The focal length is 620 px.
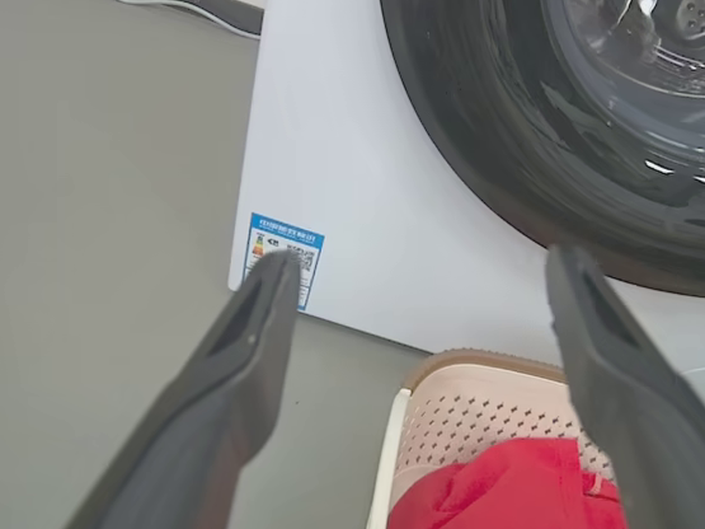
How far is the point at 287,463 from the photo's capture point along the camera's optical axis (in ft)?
1.961

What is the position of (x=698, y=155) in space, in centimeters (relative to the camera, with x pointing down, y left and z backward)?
(-8.0, -25.6, -43.1)

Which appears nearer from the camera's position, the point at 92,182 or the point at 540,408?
the point at 540,408

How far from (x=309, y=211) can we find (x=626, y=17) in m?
0.313

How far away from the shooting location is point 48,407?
597 mm

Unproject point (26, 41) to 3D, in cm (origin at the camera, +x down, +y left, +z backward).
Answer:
(-34.1, 49.4, -98.8)

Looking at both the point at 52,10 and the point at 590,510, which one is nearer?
the point at 590,510

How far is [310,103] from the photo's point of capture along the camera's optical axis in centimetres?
49.8

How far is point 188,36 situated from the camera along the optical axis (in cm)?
111.6

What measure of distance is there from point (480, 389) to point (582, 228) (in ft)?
0.524

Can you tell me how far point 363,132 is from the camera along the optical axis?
501 millimetres

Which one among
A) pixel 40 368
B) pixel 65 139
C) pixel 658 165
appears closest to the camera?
pixel 658 165

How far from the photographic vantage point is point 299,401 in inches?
25.18

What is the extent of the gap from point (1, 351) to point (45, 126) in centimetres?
35.7

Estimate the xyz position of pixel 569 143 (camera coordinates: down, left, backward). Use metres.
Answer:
(-0.088, -0.157, -0.433)

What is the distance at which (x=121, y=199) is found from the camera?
2.620 ft

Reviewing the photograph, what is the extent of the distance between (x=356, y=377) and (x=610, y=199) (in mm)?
338

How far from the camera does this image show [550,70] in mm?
416

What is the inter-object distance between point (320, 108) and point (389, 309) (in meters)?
0.230

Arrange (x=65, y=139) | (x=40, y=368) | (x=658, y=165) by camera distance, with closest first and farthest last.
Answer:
(x=658, y=165) → (x=40, y=368) → (x=65, y=139)

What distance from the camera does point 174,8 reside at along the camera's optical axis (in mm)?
1187

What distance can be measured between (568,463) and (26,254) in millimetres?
591
